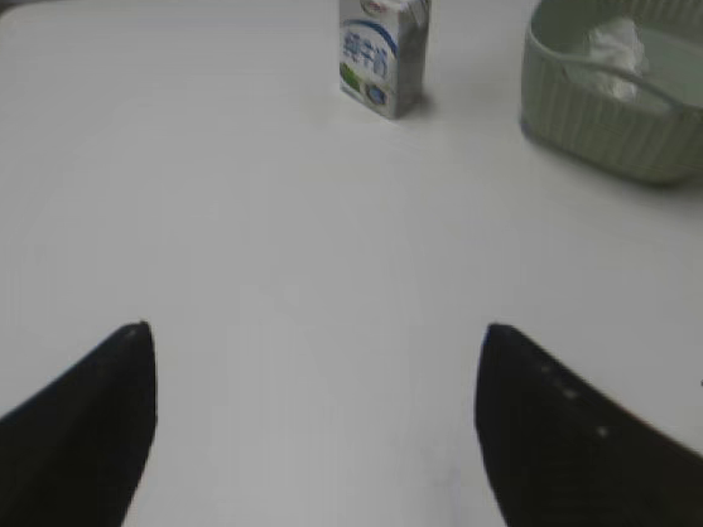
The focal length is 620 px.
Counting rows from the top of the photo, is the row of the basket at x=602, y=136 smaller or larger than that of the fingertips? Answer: smaller
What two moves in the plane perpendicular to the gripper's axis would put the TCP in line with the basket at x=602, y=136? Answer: 209 mm to the right and 41 mm down
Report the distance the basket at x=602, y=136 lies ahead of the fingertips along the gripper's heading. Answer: 328 mm
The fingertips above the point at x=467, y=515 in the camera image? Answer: yes
